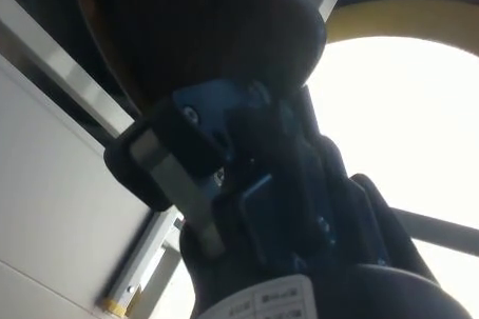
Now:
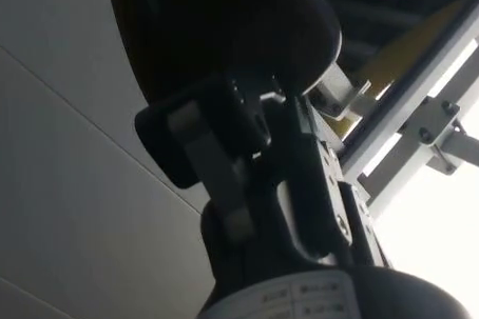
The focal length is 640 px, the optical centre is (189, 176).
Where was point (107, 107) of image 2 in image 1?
out of view
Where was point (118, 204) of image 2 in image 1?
out of view
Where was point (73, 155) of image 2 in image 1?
out of view
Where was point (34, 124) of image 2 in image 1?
out of view
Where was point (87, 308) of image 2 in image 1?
out of view
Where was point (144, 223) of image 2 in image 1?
out of view
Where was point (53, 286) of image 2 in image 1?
out of view
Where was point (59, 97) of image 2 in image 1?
out of view
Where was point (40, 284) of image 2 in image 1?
out of view
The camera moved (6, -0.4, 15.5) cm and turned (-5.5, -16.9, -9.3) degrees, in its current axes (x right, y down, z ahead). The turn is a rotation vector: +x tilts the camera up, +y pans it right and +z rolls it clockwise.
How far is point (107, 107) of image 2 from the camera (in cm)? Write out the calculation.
Same point in image 1: out of view, so can't triangulate
Depth ≈ 131.4 cm
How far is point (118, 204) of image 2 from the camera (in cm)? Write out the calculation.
Same point in image 1: out of view, so can't triangulate
Depth ≈ 143.4 cm
